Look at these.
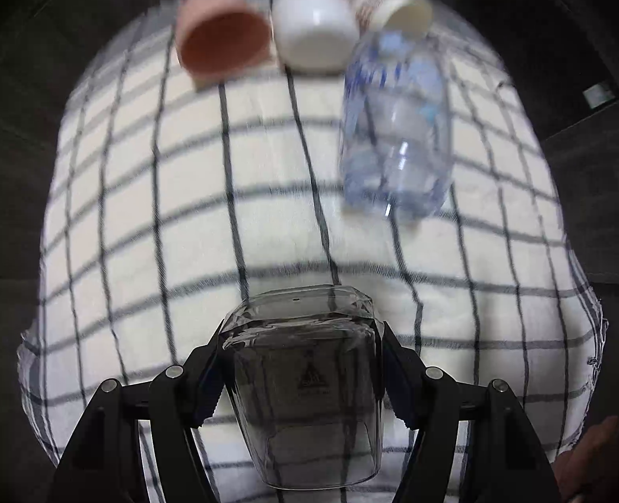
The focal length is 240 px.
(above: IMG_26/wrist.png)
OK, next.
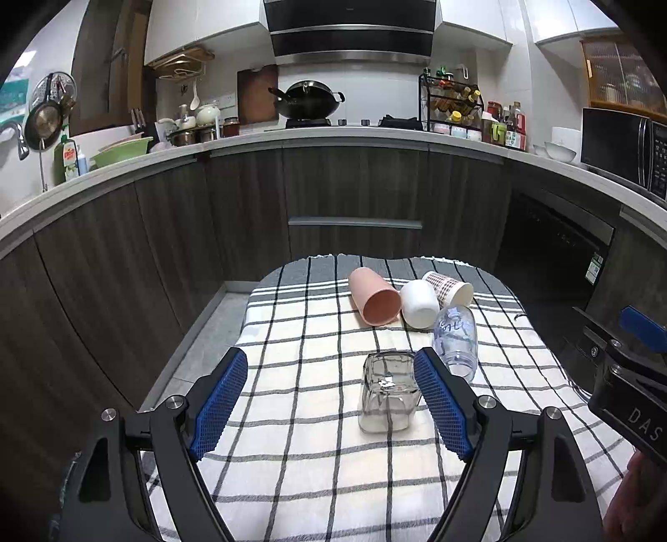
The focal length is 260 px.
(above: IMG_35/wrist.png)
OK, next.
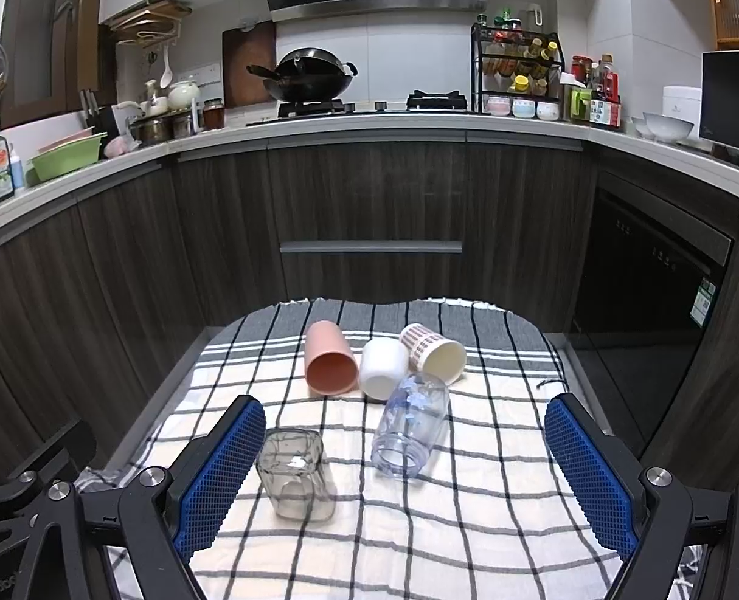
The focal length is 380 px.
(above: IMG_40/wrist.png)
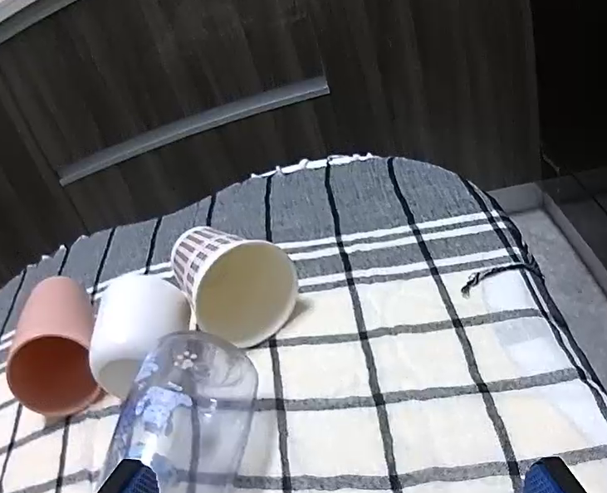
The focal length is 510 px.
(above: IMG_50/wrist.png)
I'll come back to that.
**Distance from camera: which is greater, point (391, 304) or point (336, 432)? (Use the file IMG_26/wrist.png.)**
Point (391, 304).

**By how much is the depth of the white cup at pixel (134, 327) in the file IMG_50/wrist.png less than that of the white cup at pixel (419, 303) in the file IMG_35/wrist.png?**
9.3 cm.

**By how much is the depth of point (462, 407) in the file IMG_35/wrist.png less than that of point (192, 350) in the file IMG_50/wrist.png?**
19.3 cm.

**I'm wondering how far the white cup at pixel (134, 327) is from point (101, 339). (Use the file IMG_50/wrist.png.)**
About 2.5 cm.

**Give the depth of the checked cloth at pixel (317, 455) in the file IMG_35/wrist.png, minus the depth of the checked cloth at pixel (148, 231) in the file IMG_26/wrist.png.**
9.5 cm.

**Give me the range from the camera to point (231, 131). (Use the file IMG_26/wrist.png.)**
About 16.0 cm.

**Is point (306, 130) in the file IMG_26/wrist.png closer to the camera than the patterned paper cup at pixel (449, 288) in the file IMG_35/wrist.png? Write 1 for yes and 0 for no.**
1

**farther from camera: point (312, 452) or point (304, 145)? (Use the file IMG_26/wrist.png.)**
Point (304, 145).

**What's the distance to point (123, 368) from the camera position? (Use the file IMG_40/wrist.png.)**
About 94.8 cm.

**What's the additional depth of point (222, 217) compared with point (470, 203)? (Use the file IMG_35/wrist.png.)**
About 16.0 cm.

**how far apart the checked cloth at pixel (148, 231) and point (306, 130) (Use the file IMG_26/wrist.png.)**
About 13.9 cm.

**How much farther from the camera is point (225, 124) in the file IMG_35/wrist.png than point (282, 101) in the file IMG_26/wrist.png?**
107.1 cm.

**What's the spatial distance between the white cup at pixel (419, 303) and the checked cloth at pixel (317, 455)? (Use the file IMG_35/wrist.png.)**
About 27.9 cm.

